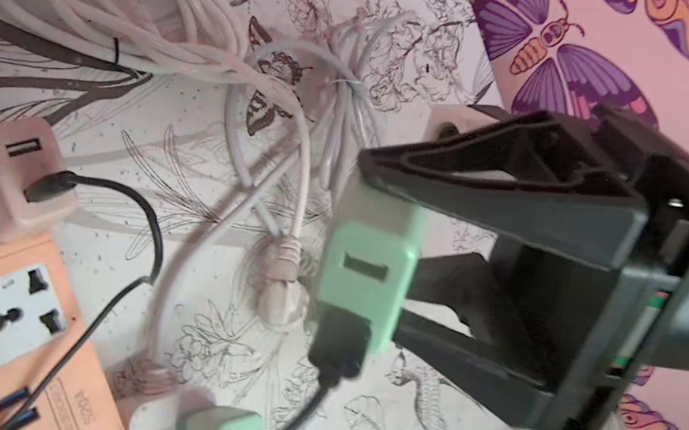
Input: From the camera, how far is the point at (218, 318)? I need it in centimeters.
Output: 35.0 centimeters
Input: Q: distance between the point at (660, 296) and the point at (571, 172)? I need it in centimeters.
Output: 4.3 centimeters
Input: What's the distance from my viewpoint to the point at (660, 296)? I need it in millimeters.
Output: 154 millimeters
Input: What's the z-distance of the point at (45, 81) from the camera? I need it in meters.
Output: 0.301 meters
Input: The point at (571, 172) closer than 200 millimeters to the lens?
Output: yes
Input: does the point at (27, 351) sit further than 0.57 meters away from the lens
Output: no
